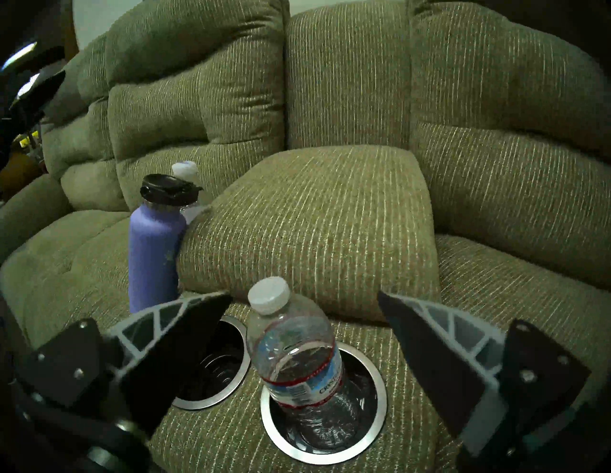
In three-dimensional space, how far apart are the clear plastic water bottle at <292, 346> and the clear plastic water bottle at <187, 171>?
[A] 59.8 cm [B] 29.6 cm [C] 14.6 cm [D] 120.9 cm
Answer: [B] 29.6 cm
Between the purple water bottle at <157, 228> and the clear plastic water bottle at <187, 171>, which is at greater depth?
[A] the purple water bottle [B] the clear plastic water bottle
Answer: [B] the clear plastic water bottle
